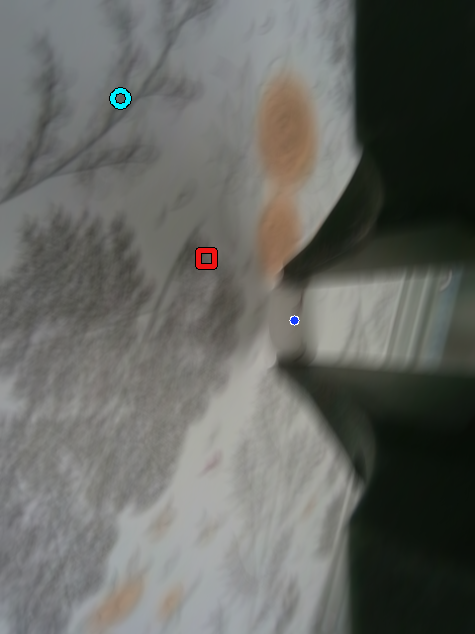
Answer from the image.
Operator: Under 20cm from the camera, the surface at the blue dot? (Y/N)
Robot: Y
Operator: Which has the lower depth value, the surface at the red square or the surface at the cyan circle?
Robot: the surface at the cyan circle
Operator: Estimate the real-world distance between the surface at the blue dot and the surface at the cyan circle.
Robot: around 8cm
